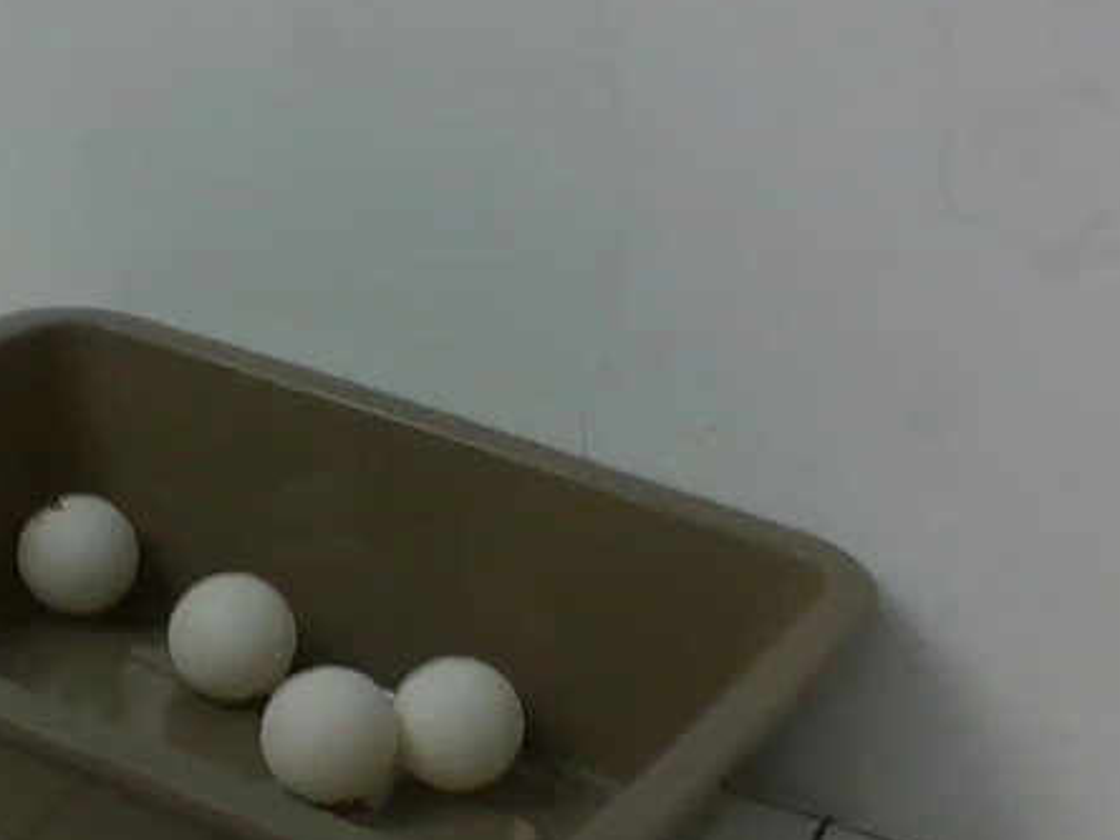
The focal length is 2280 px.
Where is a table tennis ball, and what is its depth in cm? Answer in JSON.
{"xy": [457, 705], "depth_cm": 66.7}
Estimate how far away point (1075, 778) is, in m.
0.65
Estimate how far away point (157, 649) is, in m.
0.74
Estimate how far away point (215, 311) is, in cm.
74.6
